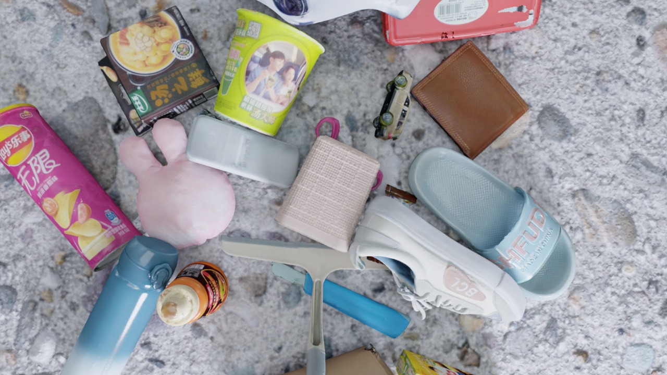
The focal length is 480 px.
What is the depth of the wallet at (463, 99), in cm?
61.4
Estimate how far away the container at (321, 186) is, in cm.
56.7
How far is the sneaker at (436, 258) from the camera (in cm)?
55.2
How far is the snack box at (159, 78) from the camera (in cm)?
59.7
